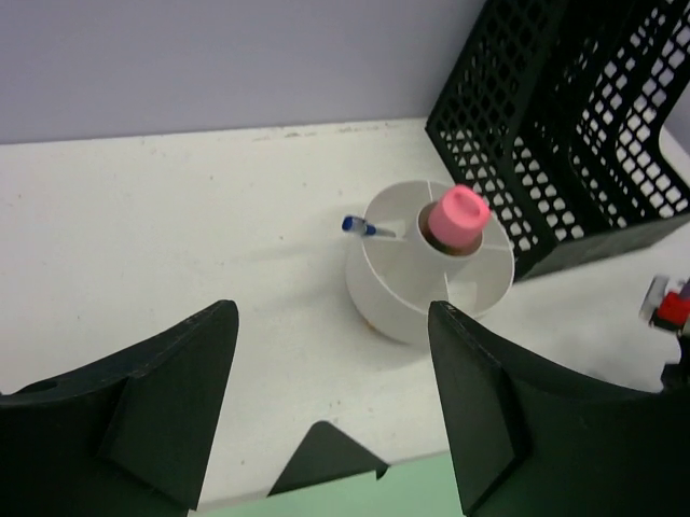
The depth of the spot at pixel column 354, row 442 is 37 centimetres.
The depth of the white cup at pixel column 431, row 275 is 36 centimetres.
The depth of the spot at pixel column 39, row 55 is 38 centimetres.
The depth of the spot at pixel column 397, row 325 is 38 centimetres.
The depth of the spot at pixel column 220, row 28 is 41 centimetres.
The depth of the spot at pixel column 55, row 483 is 6 centimetres.
